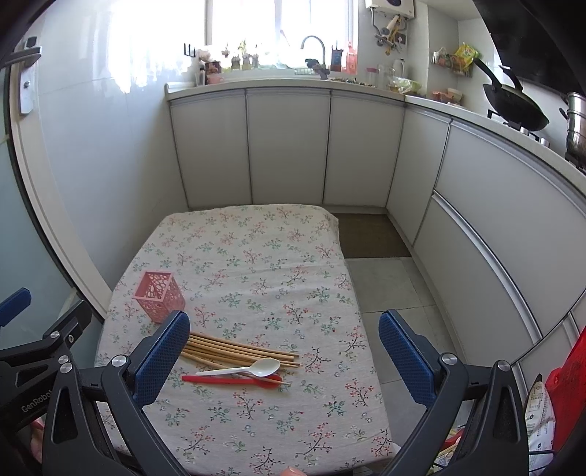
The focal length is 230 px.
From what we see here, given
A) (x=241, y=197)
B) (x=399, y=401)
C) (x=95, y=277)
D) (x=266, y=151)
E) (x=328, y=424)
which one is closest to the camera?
(x=328, y=424)

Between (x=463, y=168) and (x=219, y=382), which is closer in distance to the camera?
(x=219, y=382)

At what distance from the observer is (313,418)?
0.301 m

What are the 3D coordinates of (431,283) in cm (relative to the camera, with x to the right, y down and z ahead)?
(66.5, 16.5, 86.6)

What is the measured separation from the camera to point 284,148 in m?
1.063

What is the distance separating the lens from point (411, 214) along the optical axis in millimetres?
1004

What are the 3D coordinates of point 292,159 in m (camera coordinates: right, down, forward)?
(0.031, -0.454, 1.106)

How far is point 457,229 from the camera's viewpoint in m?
0.652

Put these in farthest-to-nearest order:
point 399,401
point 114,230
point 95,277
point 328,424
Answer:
point 114,230
point 399,401
point 95,277
point 328,424

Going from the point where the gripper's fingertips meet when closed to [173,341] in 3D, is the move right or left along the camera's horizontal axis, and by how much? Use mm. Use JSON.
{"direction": "left", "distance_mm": 55}

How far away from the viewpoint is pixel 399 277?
0.968 metres

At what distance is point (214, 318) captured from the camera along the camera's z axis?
456 mm

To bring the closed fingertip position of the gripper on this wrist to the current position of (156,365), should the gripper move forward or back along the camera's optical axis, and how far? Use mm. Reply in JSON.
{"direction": "back", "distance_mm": 57}

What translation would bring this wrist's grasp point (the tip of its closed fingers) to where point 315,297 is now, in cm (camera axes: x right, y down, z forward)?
(6.5, 7.9, 37.2)

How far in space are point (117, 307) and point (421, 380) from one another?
0.622 m

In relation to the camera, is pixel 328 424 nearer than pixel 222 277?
Yes

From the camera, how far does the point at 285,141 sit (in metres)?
1.039

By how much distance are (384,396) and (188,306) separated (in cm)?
66.0

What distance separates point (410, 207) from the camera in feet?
3.287

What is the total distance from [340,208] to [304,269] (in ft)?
2.791

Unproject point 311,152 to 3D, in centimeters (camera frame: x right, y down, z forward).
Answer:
(12.7, -48.6, 108.2)

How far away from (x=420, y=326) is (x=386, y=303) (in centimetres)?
18.1

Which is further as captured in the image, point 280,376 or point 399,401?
point 399,401

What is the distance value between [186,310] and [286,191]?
917mm

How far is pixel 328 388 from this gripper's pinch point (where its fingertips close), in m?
0.317

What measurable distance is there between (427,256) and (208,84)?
1.594 m

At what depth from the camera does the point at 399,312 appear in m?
0.823
